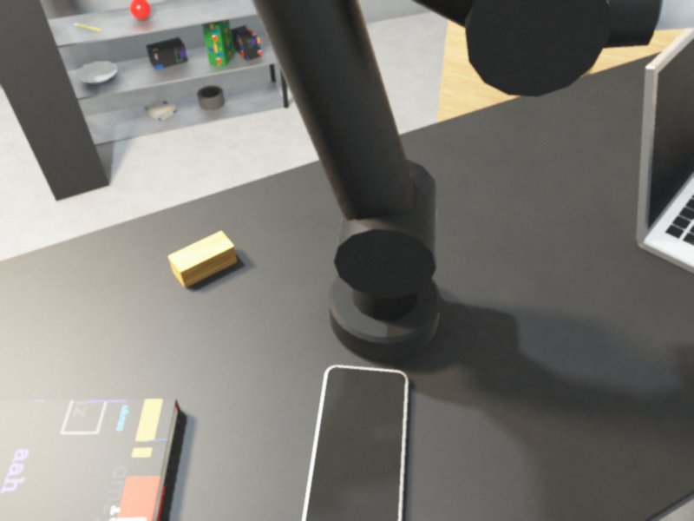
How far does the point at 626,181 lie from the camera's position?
757mm

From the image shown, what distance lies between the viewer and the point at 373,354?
57.8 centimetres

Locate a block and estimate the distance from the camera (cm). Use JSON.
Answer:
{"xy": [203, 259], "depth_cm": 64.3}

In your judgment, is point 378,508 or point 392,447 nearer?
point 378,508

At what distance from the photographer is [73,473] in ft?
1.62

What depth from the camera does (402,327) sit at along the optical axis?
56.8 centimetres

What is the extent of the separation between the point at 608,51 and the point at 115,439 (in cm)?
124.0

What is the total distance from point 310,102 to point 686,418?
0.42 metres

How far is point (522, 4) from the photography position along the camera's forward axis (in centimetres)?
35.1

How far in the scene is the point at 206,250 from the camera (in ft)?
2.14

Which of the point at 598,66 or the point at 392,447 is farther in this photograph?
the point at 598,66

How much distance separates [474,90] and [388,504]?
122.6 centimetres

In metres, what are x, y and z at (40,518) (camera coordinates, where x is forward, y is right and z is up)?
(0.471, -0.232, -0.195)

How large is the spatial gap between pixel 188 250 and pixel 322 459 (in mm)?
267

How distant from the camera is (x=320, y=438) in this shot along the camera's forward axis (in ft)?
1.72

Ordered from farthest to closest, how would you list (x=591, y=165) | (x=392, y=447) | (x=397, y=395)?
(x=591, y=165), (x=397, y=395), (x=392, y=447)

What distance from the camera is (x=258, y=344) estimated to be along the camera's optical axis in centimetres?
60.0

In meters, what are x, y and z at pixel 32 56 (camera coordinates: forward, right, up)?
(1.752, -0.885, 0.575)
